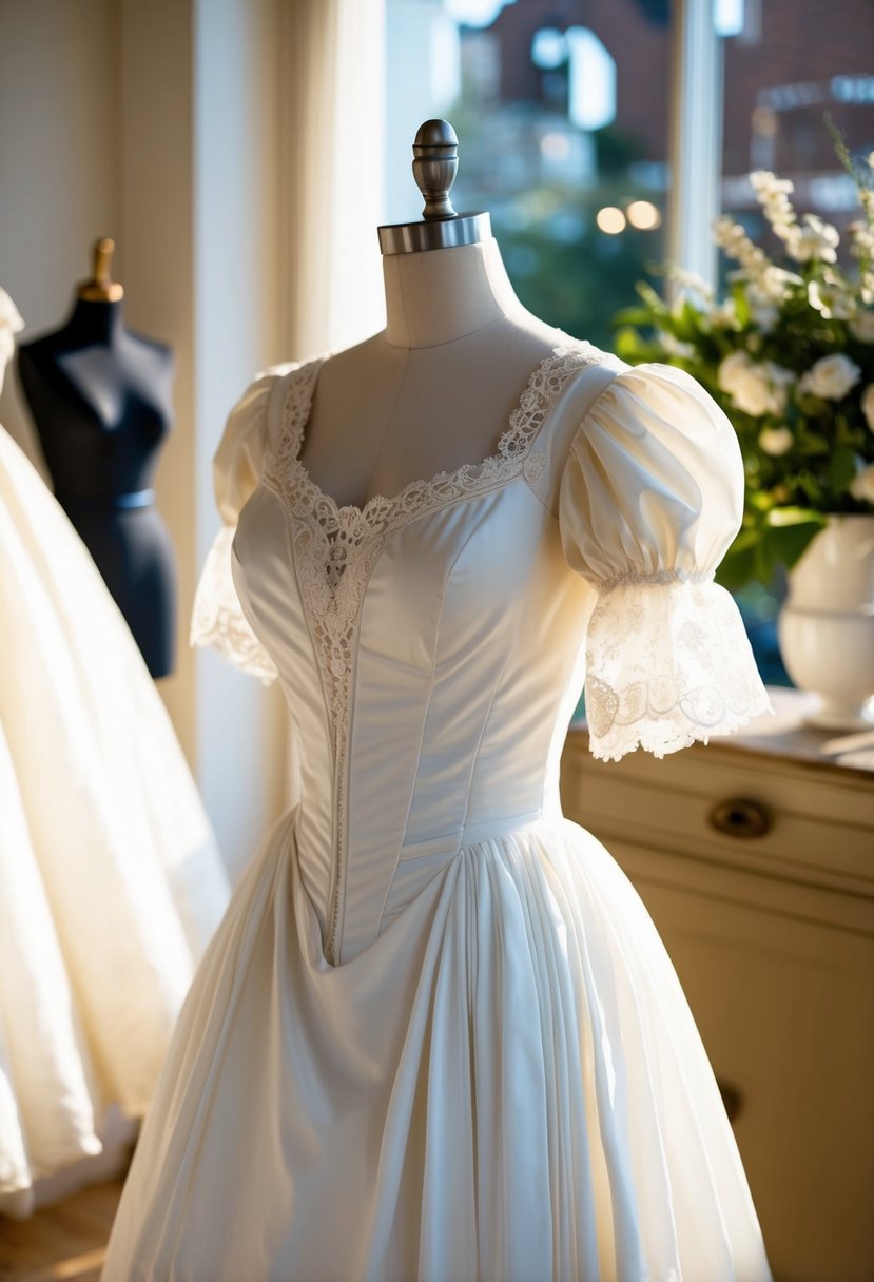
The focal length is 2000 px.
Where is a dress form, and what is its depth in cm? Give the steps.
Location: (111, 449)
Edges: (99, 241), (153, 676)
Span in pixels = sqrt((153 - 99)^2 + (676 - 241)^2) = 438 px
Actual span: about 58.5 cm
Depth = focal length * actual span / span in pixels = 2000 * 58.5 / 438 = 267.1 cm
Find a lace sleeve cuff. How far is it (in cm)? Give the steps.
Location: (666, 665)
Edges: (617, 760), (702, 581)
Span in pixels = sqrt((702 - 617)^2 + (760 - 581)^2) = 198 px
Actual span: about 17.3 cm
Depth = focal length * actual span / span in pixels = 2000 * 17.3 / 198 = 174.7 cm
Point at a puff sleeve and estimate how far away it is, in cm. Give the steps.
Location: (659, 564)
Edges: (647, 364), (671, 749)
Span in pixels = sqrt((671 - 647)^2 + (749 - 364)^2) = 386 px
Actual span: about 33.6 cm
Depth = focal length * actual span / span in pixels = 2000 * 33.6 / 386 = 174.1 cm
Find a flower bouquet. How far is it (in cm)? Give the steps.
Location: (782, 366)
Edges: (771, 173), (790, 565)
Span in pixels = sqrt((790 - 771)^2 + (565 - 173)^2) = 392 px
Actual span: about 46.3 cm
Depth = focal length * actual span / span in pixels = 2000 * 46.3 / 392 = 236.2 cm
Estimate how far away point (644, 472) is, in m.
1.725
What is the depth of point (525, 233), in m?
3.124
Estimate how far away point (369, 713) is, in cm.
179.4
